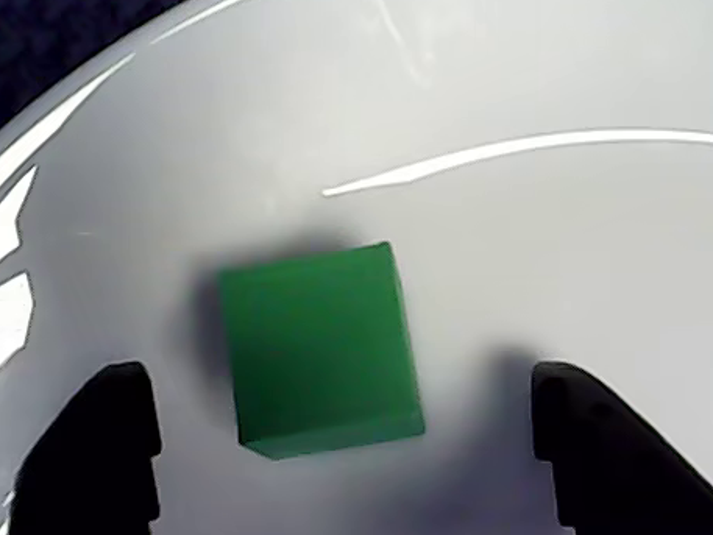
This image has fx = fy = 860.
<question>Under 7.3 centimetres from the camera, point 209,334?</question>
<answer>no</answer>
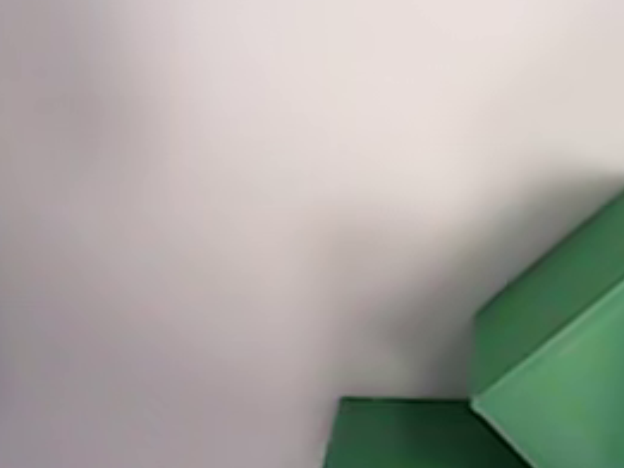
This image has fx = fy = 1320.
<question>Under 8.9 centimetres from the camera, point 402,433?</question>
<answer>no</answer>
